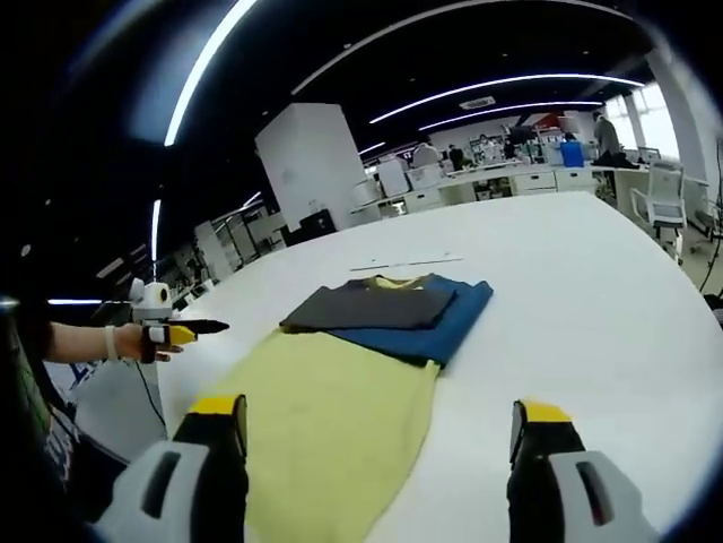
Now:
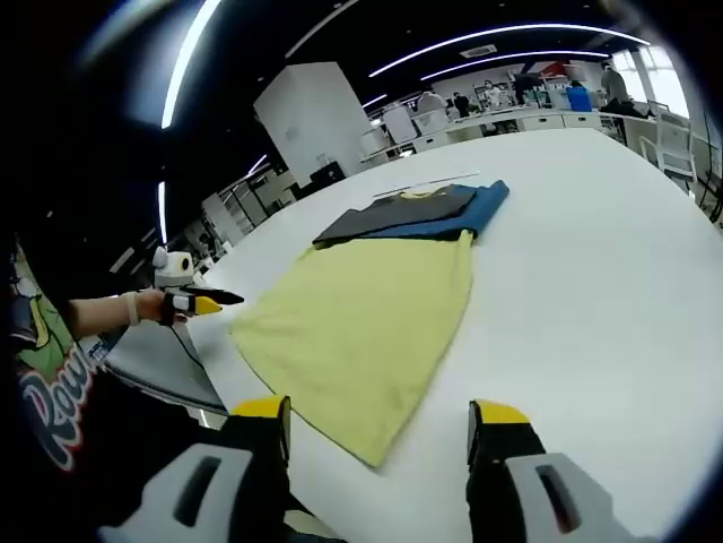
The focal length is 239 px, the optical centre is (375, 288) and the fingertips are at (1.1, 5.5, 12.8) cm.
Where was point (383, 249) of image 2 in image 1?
[347, 356]
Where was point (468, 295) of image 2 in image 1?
[419, 448]
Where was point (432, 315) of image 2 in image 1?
[377, 467]
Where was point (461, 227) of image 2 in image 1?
[427, 356]
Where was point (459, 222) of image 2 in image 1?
[428, 342]
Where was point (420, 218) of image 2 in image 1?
[390, 324]
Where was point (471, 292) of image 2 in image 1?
[424, 444]
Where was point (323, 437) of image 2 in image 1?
out of view
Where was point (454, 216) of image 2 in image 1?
[426, 328]
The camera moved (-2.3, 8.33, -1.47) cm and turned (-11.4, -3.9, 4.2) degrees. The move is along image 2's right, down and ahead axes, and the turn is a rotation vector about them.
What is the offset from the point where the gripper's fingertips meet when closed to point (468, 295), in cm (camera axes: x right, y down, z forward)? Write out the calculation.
Match in image 1: (419, 448)
Lens distortion: too large to triangulate
Depth ≈ 18.2 cm
Right of the camera ≈ 7.4 cm
Down from the camera ≈ 0.6 cm
From the fingertips = (right, down, depth) - fingertips = (7.4, 0.6, 18.2) - (1.1, 5.5, 12.8) = (6.3, -4.9, 5.4) cm
Between the fingers? no
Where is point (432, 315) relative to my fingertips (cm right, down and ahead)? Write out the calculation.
Match in image 1: (377, 467)
Lens distortion: too large to triangulate
Depth ≈ 18.4 cm
Right of the camera = (x - centre x) · depth / focal length = (432 - 375) · 18.4 / 239 = 4.4 cm
Down from the camera = (y - centre y) · depth / focal length = (315 - 288) · 18.4 / 239 = 2.1 cm
From the fingertips = (right, down, depth) - fingertips = (4.4, 2.1, 18.4) - (1.1, 5.5, 12.8) = (3.3, -3.4, 5.6) cm
Between the fingers? no
